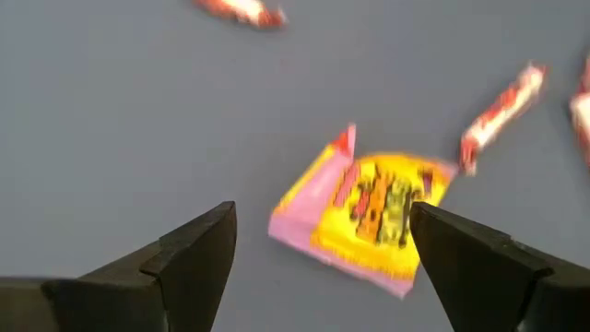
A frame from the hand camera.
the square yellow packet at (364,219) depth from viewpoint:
142 mm
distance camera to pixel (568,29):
196 mm
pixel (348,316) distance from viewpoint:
147 mm
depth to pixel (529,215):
164 mm
